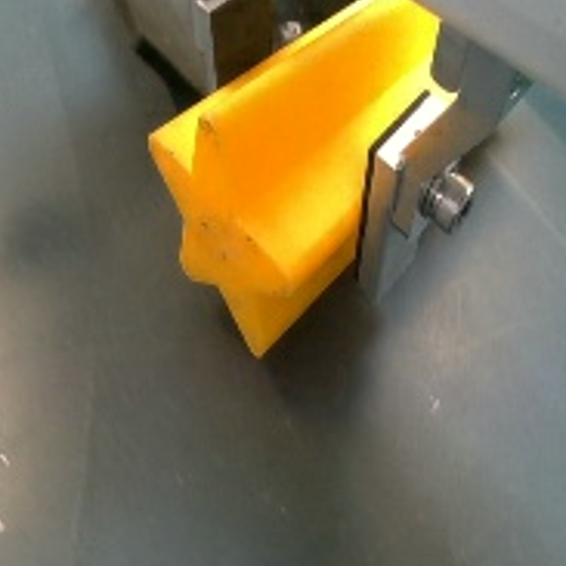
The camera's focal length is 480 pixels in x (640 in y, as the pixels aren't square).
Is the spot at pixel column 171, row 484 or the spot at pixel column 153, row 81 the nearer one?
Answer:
spot at pixel column 171, row 484
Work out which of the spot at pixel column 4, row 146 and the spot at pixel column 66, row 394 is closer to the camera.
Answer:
spot at pixel column 66, row 394
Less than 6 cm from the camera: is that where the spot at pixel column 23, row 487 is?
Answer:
no
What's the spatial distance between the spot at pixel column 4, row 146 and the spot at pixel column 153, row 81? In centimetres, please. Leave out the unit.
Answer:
6.4
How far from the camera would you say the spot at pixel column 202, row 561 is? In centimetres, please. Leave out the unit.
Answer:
11.9
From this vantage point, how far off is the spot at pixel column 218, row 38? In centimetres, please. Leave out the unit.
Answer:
12.7
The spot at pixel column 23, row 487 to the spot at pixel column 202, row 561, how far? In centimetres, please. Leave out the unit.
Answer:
5.0
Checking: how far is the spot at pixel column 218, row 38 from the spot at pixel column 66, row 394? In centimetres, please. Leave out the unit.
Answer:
8.7
